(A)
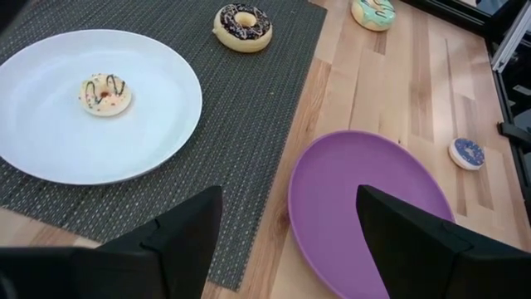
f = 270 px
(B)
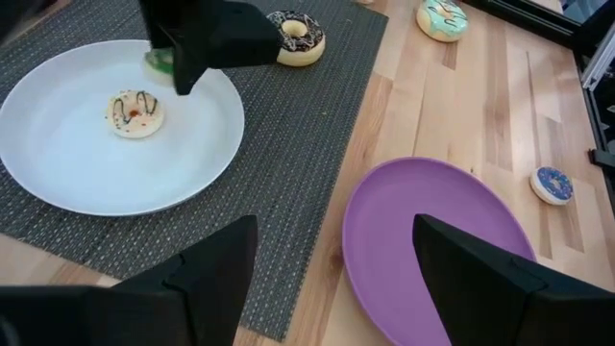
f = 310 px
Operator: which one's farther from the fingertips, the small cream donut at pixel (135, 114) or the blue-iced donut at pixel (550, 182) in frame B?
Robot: The blue-iced donut
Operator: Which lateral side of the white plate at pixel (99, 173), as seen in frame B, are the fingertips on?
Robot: Right
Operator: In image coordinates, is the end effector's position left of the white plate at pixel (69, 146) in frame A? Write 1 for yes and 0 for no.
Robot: 0
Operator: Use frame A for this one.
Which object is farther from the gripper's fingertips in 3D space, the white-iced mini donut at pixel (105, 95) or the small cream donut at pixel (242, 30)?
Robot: The small cream donut
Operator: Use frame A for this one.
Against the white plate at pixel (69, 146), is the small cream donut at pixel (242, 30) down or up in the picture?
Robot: Up
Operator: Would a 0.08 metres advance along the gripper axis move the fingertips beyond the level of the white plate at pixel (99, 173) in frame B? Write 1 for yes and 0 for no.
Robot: 0
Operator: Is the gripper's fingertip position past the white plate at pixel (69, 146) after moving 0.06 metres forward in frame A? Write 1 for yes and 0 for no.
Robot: 0
